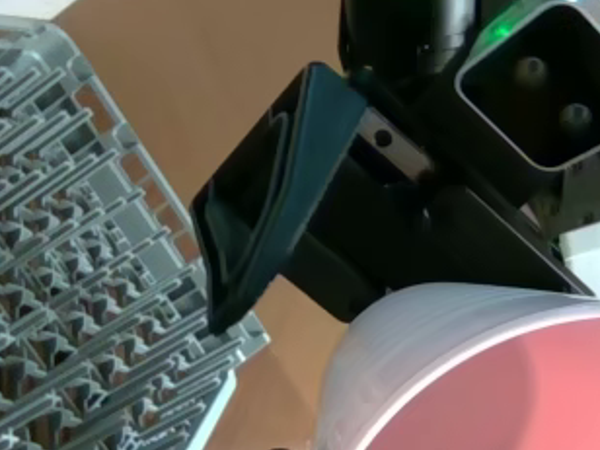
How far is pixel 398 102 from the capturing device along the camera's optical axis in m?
0.21

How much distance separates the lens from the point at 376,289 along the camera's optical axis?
0.22 metres

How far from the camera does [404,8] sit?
0.24 m

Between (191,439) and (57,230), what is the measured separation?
0.26 meters

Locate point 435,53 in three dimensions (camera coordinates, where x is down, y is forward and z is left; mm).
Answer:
(-65, 243, -52)

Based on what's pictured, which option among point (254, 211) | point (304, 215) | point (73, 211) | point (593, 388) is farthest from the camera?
point (73, 211)

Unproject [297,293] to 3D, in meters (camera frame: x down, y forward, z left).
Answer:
(0.113, 1.039, 0.004)

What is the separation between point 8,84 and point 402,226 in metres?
0.58

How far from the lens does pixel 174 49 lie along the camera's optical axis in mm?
959

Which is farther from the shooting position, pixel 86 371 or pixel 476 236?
pixel 86 371

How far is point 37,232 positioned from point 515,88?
1.963 ft

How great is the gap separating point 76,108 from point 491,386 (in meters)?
0.74

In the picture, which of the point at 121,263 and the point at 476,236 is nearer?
the point at 476,236

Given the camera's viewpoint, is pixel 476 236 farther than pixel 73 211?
No

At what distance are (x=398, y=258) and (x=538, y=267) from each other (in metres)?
0.04

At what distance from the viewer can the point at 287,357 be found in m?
1.07

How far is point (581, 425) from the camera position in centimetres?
11.6

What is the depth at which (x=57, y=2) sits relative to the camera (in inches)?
36.66

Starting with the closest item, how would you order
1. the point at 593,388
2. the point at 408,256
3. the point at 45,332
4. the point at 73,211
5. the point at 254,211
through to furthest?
the point at 593,388
the point at 254,211
the point at 408,256
the point at 45,332
the point at 73,211

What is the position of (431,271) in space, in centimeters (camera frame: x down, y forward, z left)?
(1.6, 21.0, -4.4)

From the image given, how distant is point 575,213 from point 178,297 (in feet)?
2.00

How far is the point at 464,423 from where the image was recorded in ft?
0.42

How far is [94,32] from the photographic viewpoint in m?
0.97
